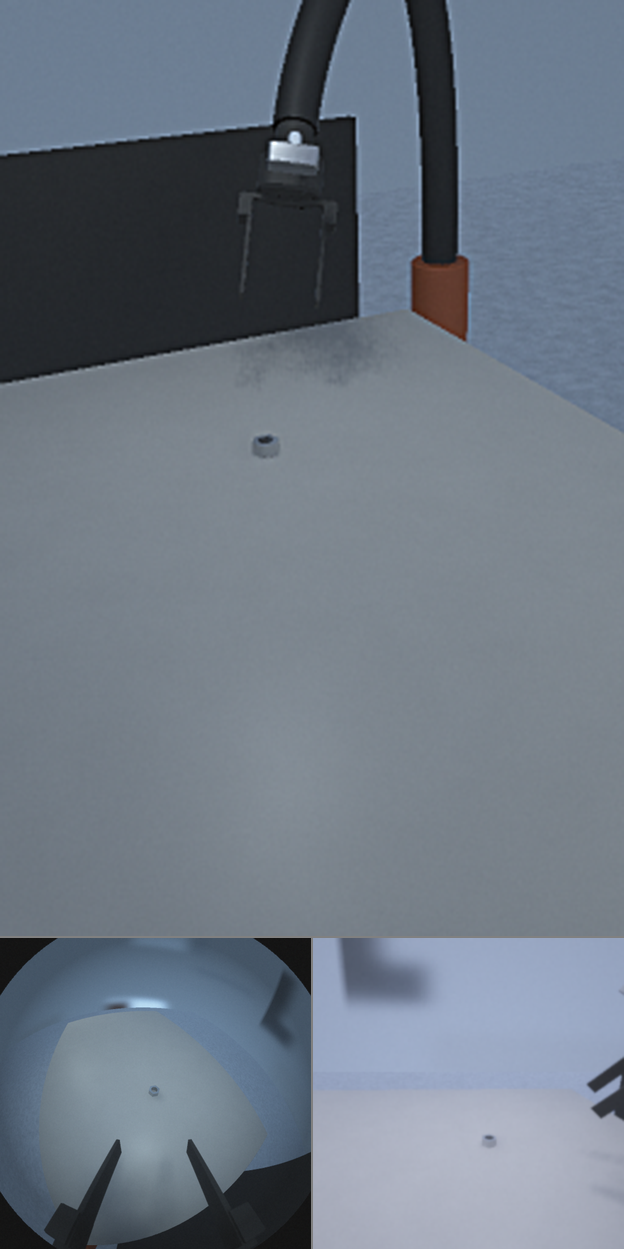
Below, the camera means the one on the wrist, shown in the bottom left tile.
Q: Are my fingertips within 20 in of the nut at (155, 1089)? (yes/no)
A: yes
